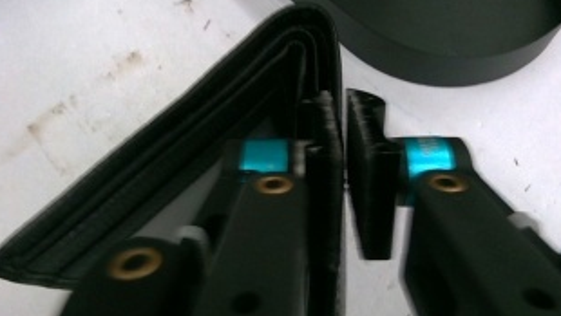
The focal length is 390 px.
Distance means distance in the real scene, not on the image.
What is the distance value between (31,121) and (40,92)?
0.063 ft

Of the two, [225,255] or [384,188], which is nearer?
[225,255]

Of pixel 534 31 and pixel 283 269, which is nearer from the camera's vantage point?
pixel 283 269

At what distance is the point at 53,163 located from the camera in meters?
0.222

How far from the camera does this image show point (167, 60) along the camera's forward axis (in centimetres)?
24.0

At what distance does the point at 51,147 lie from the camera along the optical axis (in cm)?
22.6

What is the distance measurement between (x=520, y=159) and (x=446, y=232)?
16.3cm

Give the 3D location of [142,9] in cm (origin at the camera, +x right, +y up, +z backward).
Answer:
(-8.9, 9.6, -25.7)

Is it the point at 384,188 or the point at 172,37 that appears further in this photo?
the point at 172,37

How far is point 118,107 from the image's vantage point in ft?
0.758

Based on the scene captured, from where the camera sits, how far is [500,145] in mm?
198

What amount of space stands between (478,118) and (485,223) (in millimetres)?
162

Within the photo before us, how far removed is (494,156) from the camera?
196 millimetres

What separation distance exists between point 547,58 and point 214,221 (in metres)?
0.223

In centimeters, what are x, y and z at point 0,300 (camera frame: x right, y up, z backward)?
(-13.3, -6.8, -19.8)

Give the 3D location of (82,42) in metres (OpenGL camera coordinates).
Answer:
(-0.124, 0.073, -0.252)

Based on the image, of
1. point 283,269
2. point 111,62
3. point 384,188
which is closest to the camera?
point 283,269

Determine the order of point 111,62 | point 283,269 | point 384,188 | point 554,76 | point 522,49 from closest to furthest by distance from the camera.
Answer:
point 283,269
point 384,188
point 522,49
point 554,76
point 111,62

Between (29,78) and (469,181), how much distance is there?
26.0cm

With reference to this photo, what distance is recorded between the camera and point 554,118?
20.0 cm

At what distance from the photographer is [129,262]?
62mm

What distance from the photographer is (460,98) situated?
0.689ft
